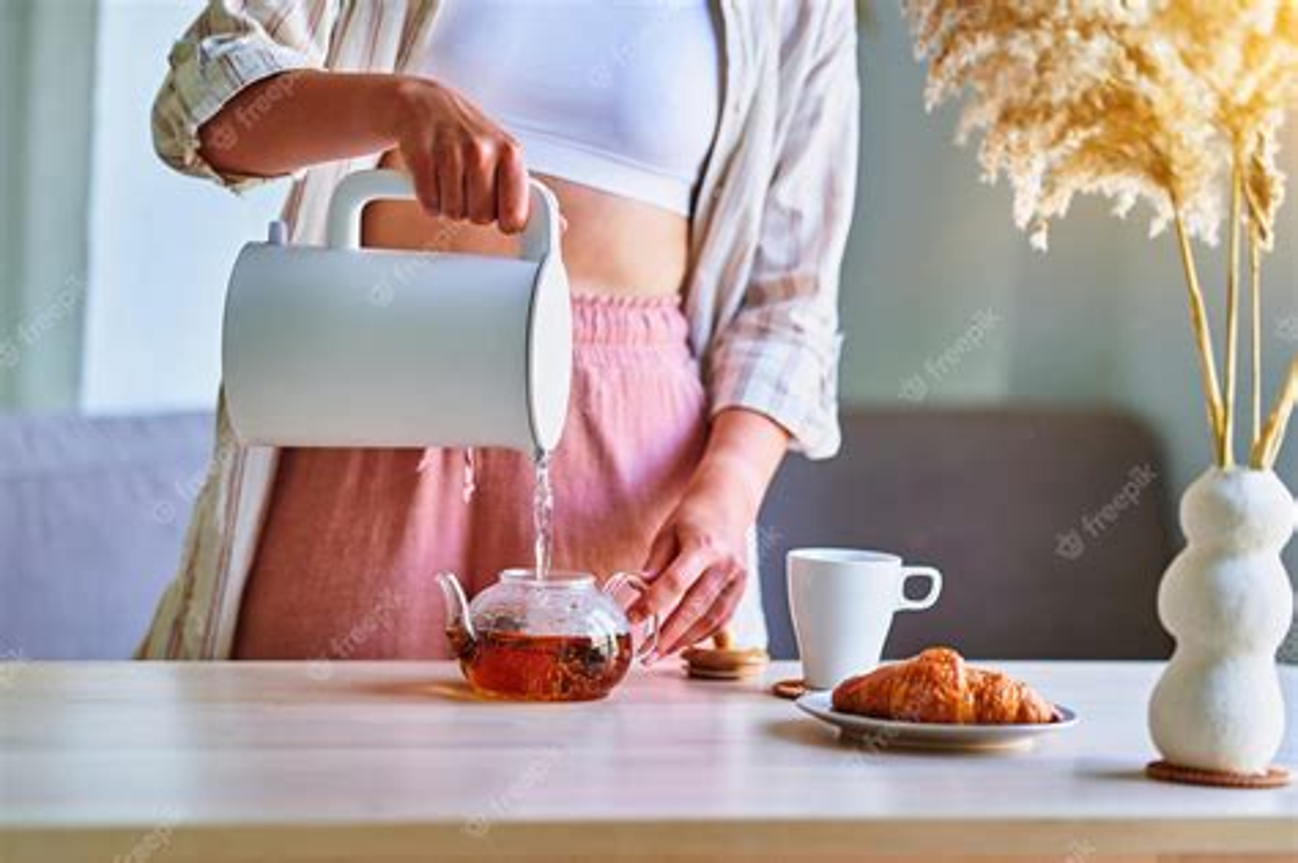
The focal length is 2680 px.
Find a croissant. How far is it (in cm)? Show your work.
Location: (940, 694)
Opposite edges: (836, 689), (1052, 708)
Size in pixels = sqrt((1052 - 836)^2 + (708 - 689)^2) = 217 px
True size ≈ 14.0 cm
Depth = focal length * true size / size in pixels = 2680 * 14.0 / 217 = 172.9 cm
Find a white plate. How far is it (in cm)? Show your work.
Location: (929, 730)
Opposite edges: (798, 705), (1074, 724)
Size in pixels = sqrt((1074 - 798)^2 + (724 - 705)^2) = 277 px
True size ≈ 17.7 cm
Depth = focal length * true size / size in pixels = 2680 * 17.7 / 277 = 171.2 cm
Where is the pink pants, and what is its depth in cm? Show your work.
Location: (431, 527)
Opposite edges: (239, 626), (699, 384)
Size in pixels = sqrt((699 - 239)^2 + (626 - 384)^2) = 520 px
True size ≈ 41.6 cm
Depth = focal length * true size / size in pixels = 2680 * 41.6 / 520 = 214.4 cm
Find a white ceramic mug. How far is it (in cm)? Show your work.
Location: (847, 609)
Opposite edges: (803, 678), (896, 557)
Size in pixels = sqrt((896 - 803)^2 + (678 - 557)^2) = 153 px
True size ≈ 11.0 cm
Depth = focal length * true size / size in pixels = 2680 * 11.0 / 153 = 192.7 cm
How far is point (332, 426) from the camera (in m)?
1.878
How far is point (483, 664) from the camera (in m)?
1.871
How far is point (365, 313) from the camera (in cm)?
185.6
